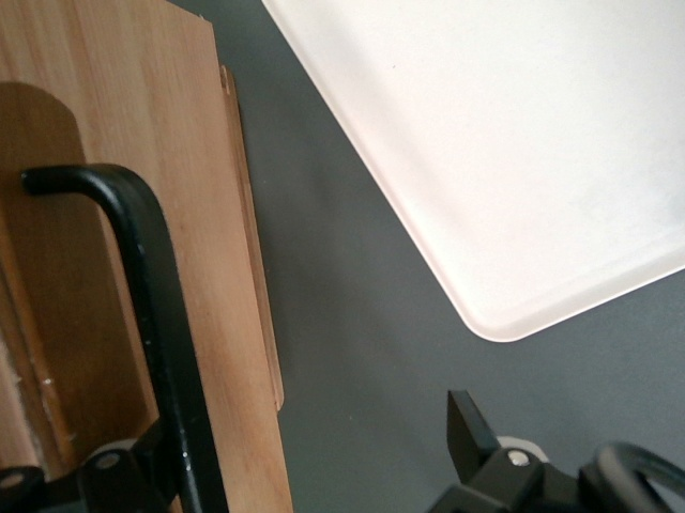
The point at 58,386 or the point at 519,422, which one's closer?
the point at 58,386
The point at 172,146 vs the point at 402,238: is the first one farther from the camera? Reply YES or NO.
NO
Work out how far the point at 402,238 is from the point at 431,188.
5.1 centimeters
